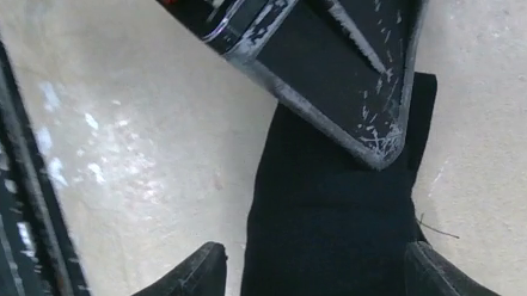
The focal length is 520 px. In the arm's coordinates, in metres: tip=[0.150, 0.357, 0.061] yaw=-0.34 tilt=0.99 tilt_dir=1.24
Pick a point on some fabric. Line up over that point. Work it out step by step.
Fabric: at (335, 227)
Where the gripper would land: (317, 252)
Gap right in the image: about 0.005 m
Gap up in the image: about 0.007 m
Image right, in the arm's axes = (cos(yaw), sin(yaw)) = (cos(-0.34), sin(-0.34)) = (0.943, -0.333)
Image up, in the arm's axes = (-sin(yaw), cos(yaw)) = (0.333, 0.943)
Move = gap right * image right + gap up * image up = 0.005 * (0.943, -0.333) + 0.007 * (0.333, 0.943) = (0.007, 0.005) m
Target = tip + move = (0.150, 0.357) + (0.007, 0.005) = (0.157, 0.362) m
Distance to move = sqrt(0.007^2 + 0.005^2) = 0.009 m
Lined up to begin with (within 0.02 m)? 0.009 < 0.02, so yes
